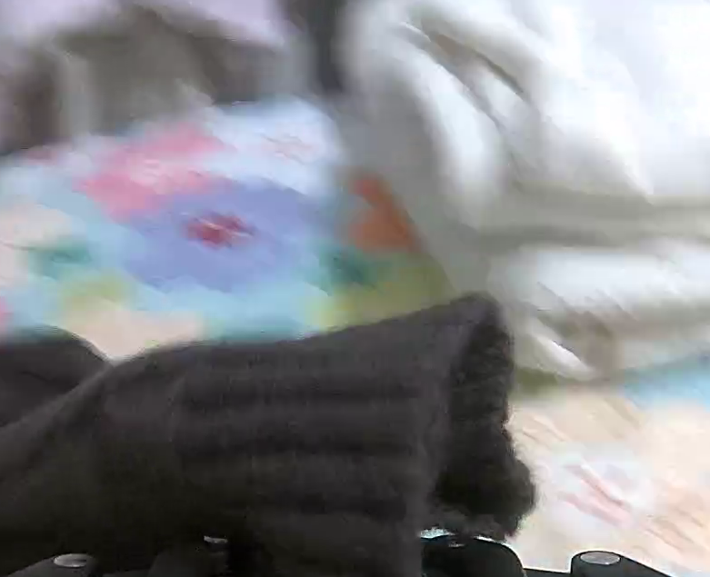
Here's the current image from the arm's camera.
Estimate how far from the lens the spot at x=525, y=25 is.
Roughly 37.9 centimetres
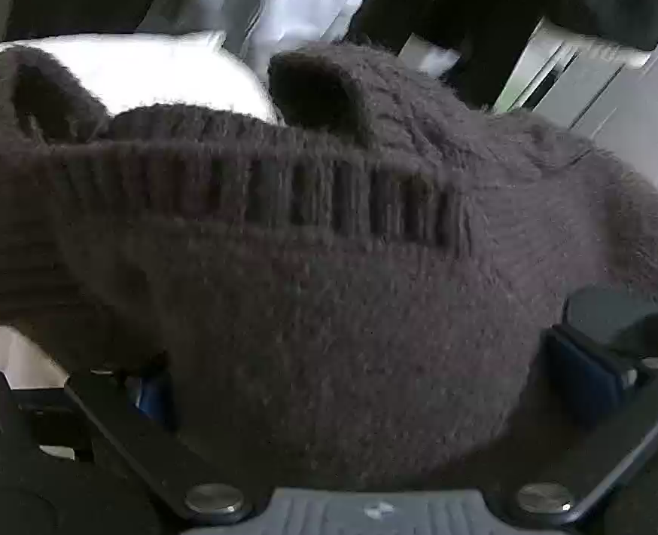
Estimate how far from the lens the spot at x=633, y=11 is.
Roughly 78.0 centimetres
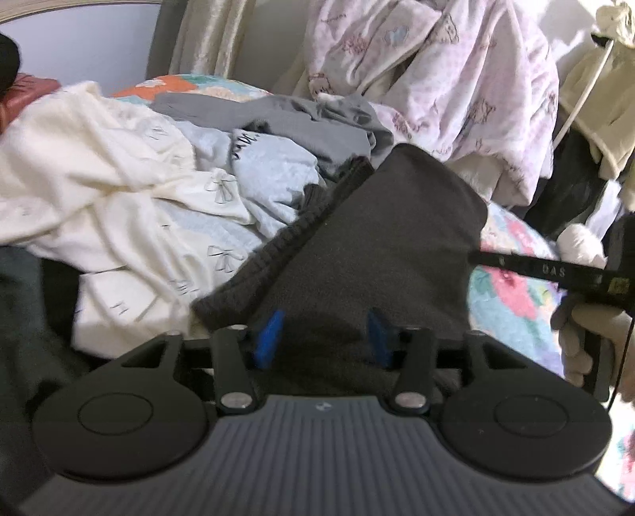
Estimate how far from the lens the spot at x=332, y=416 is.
Roughly 5.6 centimetres
